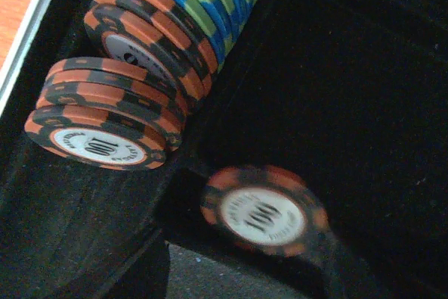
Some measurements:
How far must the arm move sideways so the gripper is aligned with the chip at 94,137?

Should be 4.3 centimeters to the left.

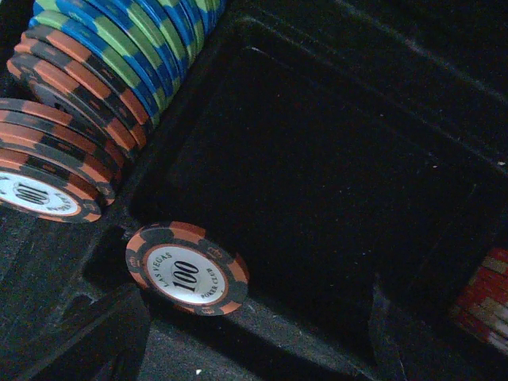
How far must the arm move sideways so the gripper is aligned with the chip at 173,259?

Should be 2.6 centimeters to the left.

